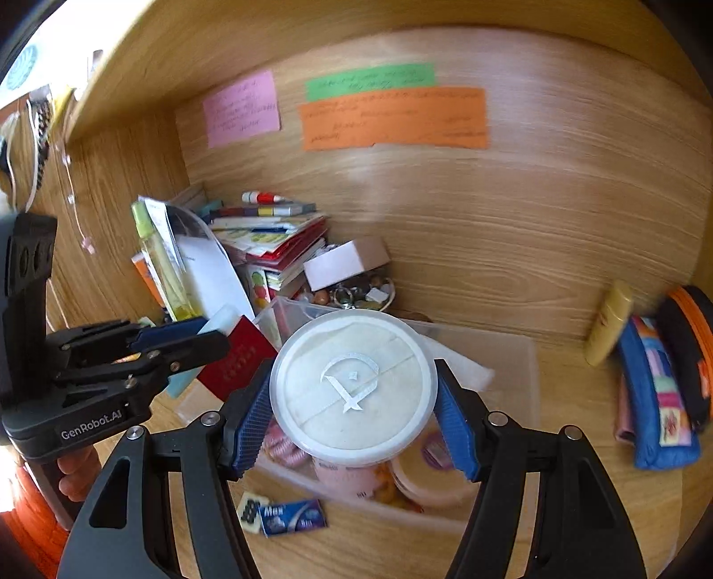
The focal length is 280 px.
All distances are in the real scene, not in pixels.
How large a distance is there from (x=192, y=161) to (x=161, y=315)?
10.59 inches

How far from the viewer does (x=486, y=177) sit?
0.23m

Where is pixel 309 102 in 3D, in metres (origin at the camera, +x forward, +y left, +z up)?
(0.256, 0.050, 0.222)

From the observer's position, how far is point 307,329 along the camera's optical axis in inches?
4.45

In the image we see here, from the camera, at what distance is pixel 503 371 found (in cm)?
22.2

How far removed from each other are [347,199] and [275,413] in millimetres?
273

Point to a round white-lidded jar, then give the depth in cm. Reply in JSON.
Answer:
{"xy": [354, 387], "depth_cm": 9.6}

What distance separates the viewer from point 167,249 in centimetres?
28.6

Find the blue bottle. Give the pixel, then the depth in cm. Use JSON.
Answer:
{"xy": [219, 322], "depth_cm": 15.6}

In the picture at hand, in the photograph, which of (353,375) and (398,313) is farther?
(398,313)

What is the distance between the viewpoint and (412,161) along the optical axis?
0.843ft

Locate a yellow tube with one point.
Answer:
(611, 324)

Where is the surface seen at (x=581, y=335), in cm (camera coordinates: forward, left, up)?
(26.1, -29.6, -5.1)

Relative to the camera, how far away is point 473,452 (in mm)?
63

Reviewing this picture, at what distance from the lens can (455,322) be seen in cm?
33.6

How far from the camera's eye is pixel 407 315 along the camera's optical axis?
0.34 m

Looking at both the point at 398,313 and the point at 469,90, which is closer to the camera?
the point at 469,90

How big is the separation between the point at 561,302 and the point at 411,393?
28.4cm

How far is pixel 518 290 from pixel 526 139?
0.556 ft

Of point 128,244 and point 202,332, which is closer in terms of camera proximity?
point 202,332
